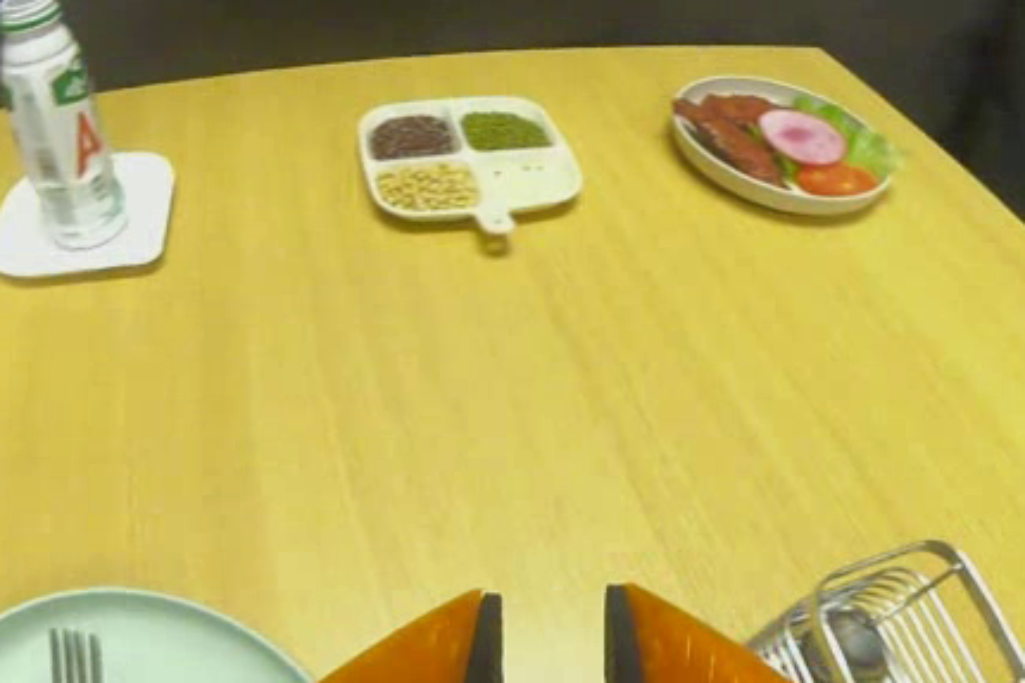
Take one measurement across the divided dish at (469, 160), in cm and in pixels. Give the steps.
Physical span ≈ 16.2 cm
Edge pixels: (362, 166), (579, 166)
Span in pixels = 579 - 362 = 217 px
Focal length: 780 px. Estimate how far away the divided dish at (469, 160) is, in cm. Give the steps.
Depth = focal length · physical span / span in pixels = 780 · 16.2 / 217 = 58.2 cm
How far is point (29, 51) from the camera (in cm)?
34.3
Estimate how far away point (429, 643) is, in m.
0.119
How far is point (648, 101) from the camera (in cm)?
71.6
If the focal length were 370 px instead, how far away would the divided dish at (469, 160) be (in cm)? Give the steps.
Depth = focal length · physical span / span in pixels = 370 · 16.2 / 217 = 27.6 cm
